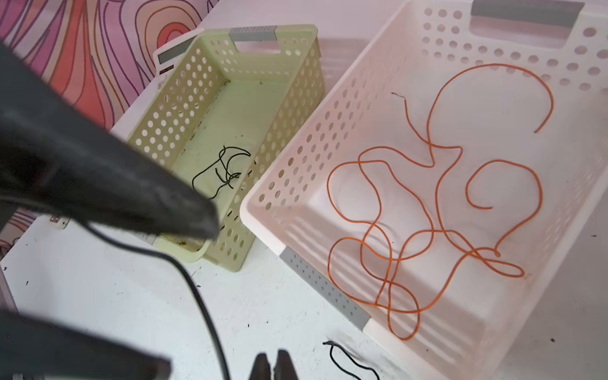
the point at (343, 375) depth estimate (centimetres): 27
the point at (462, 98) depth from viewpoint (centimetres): 35
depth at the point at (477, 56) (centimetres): 35
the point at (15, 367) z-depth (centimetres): 6
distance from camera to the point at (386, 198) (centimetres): 33
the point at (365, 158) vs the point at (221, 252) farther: point at (365, 158)
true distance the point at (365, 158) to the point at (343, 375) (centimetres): 21
